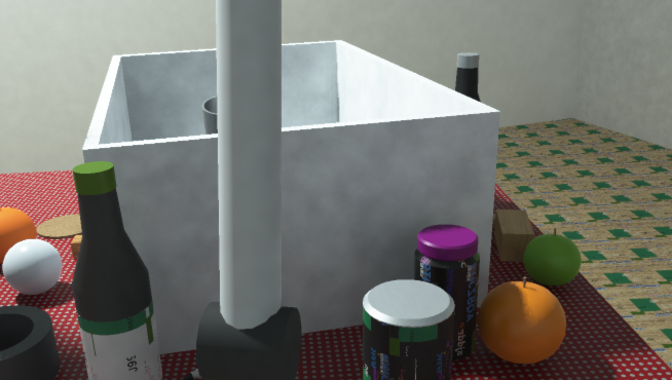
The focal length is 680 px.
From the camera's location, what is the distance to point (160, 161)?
61.0 cm

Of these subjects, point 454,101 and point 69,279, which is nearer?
point 454,101

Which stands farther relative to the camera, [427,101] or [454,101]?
[427,101]

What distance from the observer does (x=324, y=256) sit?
684 mm

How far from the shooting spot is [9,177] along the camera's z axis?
1.234 meters

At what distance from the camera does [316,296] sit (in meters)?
0.697

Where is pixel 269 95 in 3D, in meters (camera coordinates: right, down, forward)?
(-0.042, -0.060, 0.426)

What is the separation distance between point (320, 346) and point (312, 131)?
219 mm

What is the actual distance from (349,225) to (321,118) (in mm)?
599

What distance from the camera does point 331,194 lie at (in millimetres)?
664

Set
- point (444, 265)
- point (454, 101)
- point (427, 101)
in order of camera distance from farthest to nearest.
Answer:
point (427, 101) → point (454, 101) → point (444, 265)

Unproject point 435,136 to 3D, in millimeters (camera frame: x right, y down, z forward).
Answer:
(97, -53, 672)

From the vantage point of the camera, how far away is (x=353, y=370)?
64.4 centimetres

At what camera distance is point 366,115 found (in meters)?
1.082

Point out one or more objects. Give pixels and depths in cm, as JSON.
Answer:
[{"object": "bottle", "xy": [115, 314], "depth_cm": 51.1}, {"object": "block", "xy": [513, 234], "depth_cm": 84.9}, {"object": "ball", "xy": [32, 266], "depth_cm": 76.3}]

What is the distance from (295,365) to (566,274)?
1.368ft

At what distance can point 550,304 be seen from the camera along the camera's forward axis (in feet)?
2.052

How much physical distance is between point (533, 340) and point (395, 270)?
15.9 centimetres
